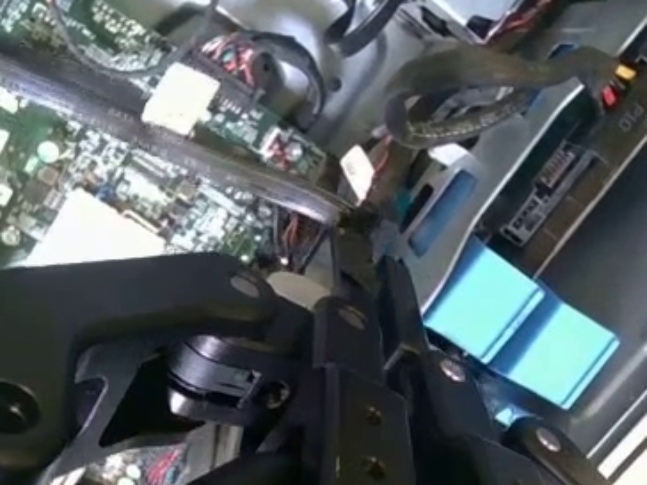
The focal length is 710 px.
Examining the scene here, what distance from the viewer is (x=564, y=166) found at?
0.184 meters

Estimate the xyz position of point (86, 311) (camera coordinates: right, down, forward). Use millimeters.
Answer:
(-29, 9, 87)

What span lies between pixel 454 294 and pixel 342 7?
0.163 meters

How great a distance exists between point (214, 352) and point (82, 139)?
0.220 meters

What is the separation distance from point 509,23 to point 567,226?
0.074 meters

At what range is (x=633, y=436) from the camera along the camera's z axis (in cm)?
19.0

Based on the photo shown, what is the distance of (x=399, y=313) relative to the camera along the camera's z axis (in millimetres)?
137

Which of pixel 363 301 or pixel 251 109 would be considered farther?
pixel 251 109

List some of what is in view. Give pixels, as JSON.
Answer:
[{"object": "black cable", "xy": [480, 73]}]

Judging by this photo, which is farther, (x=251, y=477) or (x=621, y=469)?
(x=621, y=469)

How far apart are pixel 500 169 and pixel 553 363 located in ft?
0.184

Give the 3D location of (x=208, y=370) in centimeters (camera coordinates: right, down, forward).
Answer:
(-1.7, 1.9, 10.4)

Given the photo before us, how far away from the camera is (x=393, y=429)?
9.0 cm

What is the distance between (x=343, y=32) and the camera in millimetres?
252

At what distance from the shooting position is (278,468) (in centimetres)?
8.3

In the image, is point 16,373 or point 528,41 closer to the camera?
point 16,373

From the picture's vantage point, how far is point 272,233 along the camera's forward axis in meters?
0.311

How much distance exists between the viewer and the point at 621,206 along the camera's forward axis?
0.261 meters
